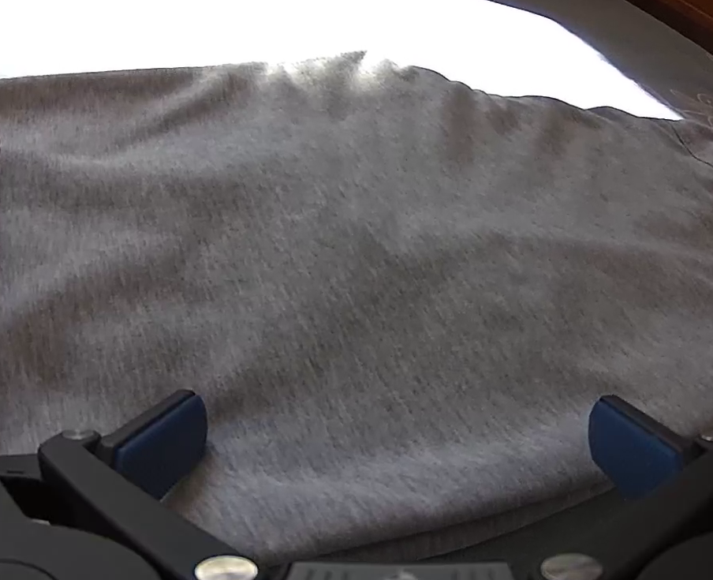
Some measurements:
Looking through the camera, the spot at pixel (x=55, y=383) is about 15 centimeters away.
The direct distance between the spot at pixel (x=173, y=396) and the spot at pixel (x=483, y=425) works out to 9 centimeters.
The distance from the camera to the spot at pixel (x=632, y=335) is 21 centimeters.
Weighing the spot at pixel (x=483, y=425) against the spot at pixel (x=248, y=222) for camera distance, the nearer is the spot at pixel (x=483, y=425).
